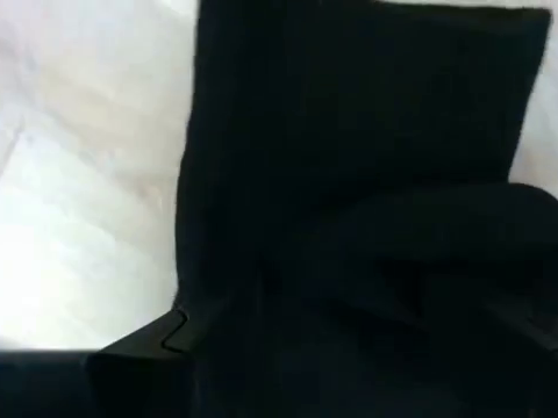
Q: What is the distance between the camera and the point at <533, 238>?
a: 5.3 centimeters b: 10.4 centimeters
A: b: 10.4 centimeters
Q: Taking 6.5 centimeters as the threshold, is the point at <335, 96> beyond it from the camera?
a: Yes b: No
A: a: Yes
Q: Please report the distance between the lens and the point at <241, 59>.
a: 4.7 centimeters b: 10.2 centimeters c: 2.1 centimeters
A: b: 10.2 centimeters
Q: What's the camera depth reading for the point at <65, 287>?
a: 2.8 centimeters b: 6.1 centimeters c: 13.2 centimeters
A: c: 13.2 centimeters
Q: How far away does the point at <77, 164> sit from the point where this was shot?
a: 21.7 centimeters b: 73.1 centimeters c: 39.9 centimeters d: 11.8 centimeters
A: d: 11.8 centimeters
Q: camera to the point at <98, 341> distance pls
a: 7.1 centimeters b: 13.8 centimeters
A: b: 13.8 centimeters
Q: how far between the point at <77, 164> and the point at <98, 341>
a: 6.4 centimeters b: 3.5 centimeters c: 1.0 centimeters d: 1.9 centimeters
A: a: 6.4 centimeters
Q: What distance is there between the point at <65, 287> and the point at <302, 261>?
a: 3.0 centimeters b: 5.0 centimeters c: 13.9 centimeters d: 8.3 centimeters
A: d: 8.3 centimeters
